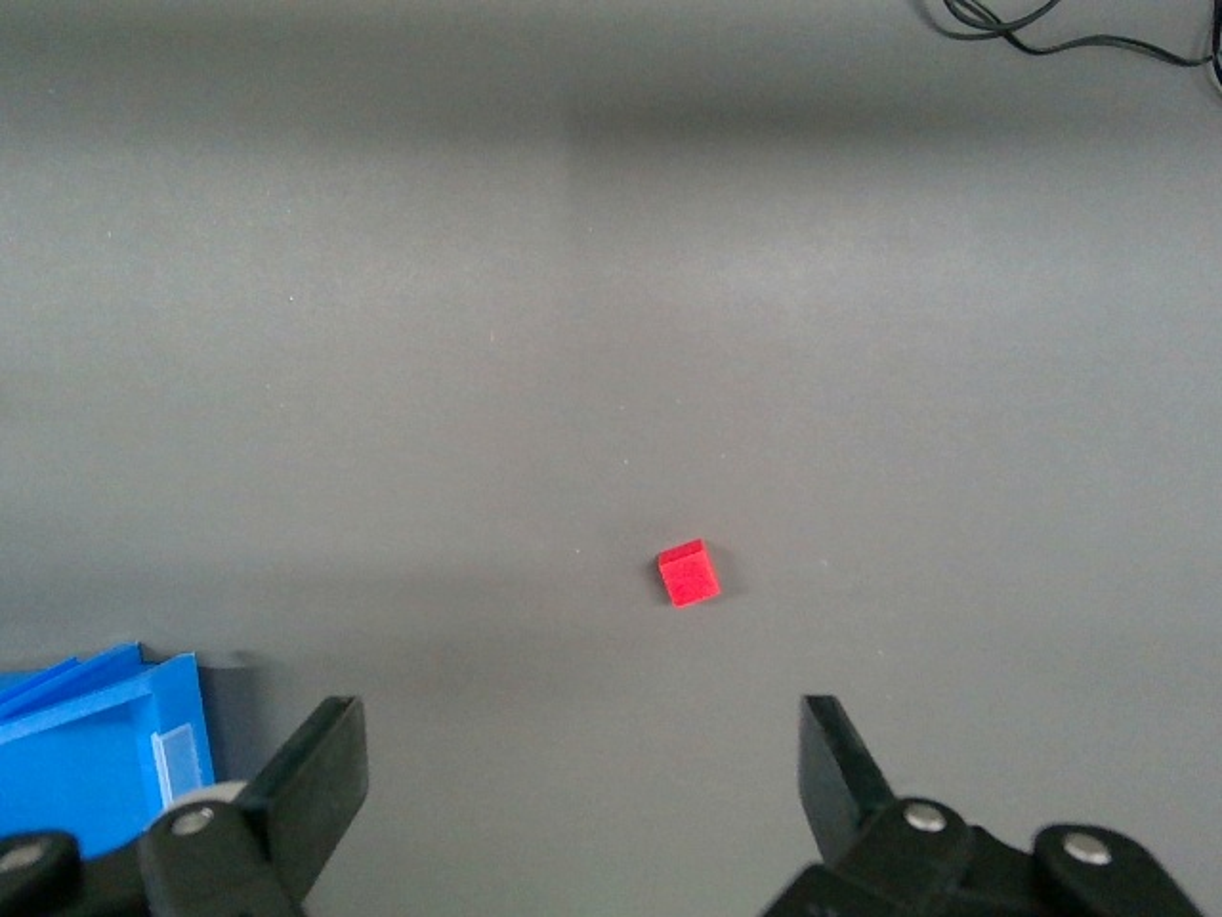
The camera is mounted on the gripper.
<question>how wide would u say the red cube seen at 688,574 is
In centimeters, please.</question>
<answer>3.9</answer>
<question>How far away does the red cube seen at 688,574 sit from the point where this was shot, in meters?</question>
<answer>0.547</answer>
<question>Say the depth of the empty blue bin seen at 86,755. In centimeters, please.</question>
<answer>59.8</answer>
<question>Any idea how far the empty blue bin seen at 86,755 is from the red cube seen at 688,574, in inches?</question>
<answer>20.2</answer>
